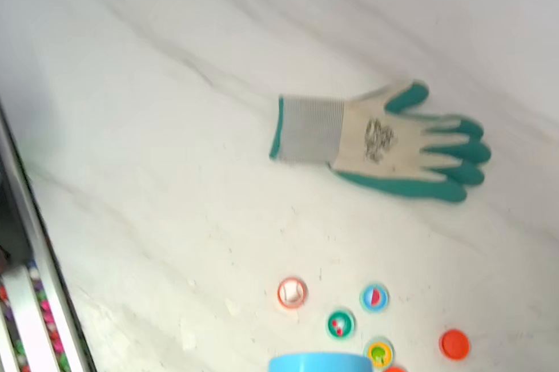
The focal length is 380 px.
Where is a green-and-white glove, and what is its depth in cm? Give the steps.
Pixel: (405, 153)
Edge pixels: (279, 106), (489, 158)
Span in pixels = sqrt((489 - 279)**2 + (158 - 106)**2) = 216 px
True span ~ 22.6 cm
Depth = focal length * true span / span in pixels = 380 * 22.6 / 216 = 39.8 cm
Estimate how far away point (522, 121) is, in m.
0.44
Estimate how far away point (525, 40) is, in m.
0.47
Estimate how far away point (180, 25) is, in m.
0.44
